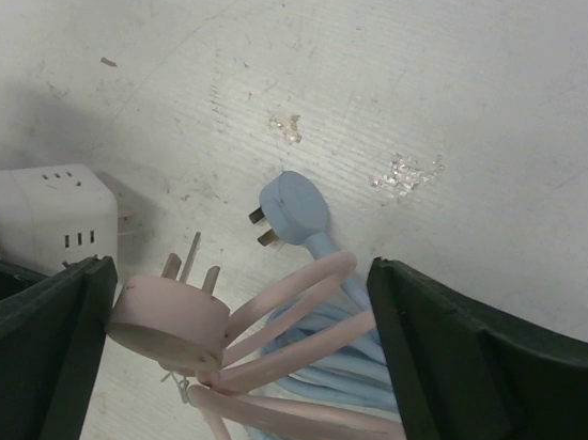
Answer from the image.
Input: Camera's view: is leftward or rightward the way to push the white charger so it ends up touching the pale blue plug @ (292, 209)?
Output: rightward
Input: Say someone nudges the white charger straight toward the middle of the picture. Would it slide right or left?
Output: right
